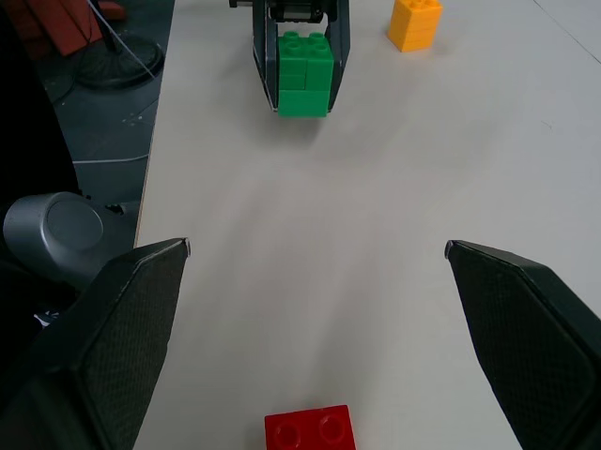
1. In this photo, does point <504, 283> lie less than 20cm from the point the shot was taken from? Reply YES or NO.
YES.
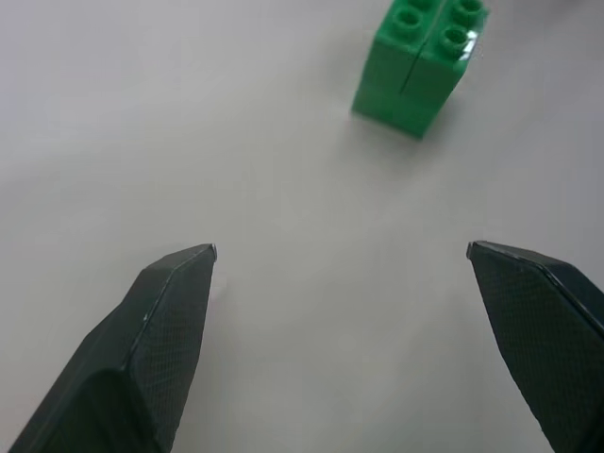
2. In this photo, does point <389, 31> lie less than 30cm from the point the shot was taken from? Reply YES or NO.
YES.
